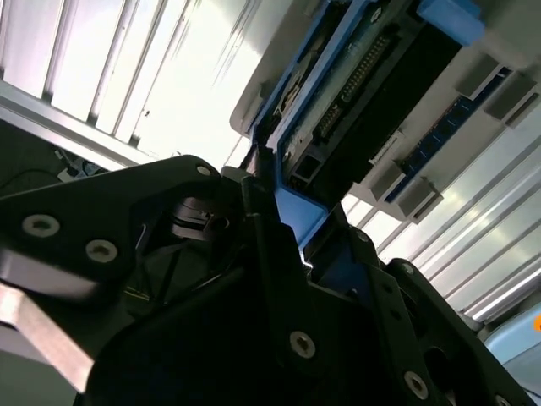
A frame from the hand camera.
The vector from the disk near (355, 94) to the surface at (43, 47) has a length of 27.9 centimetres.
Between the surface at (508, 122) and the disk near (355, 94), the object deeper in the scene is the surface at (508, 122).
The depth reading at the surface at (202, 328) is 6.6 centimetres.
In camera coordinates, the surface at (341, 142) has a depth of 11.0 centimetres.
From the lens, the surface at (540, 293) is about 39.0 centimetres away.
